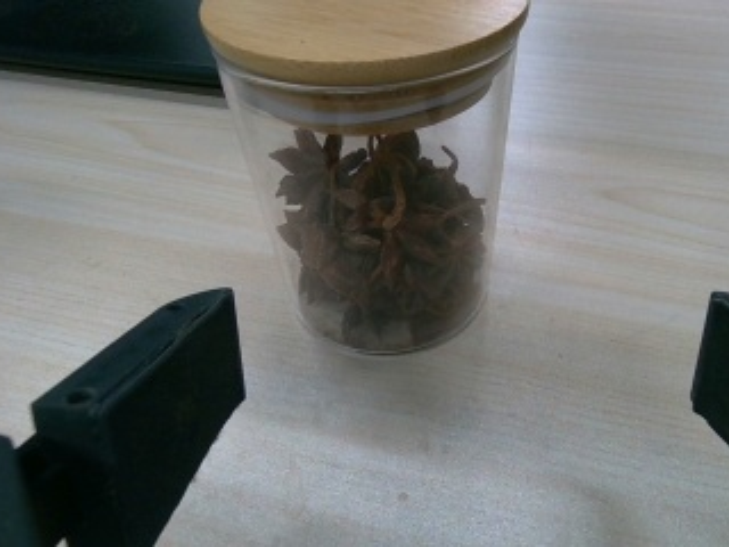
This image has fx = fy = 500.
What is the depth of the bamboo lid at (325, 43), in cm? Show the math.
Real span ≈ 5.6 cm
Edge pixels: (210, 43), (513, 43)
Span in the image = 513 - 210 = 303 px
Depth = focal length * real span / span in the image = 500 * 5.6 / 303 = 9.2 cm
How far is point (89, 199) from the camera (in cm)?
19.7
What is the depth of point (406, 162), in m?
0.099
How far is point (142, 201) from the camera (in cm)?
19.5
